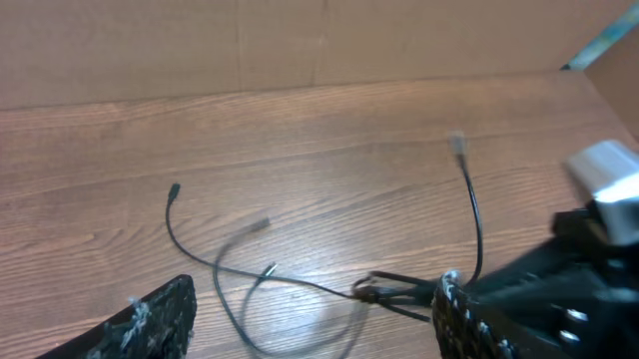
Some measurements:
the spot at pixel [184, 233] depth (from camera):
506 millimeters
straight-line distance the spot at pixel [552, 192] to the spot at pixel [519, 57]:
334 millimeters
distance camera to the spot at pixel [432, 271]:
539 millimeters
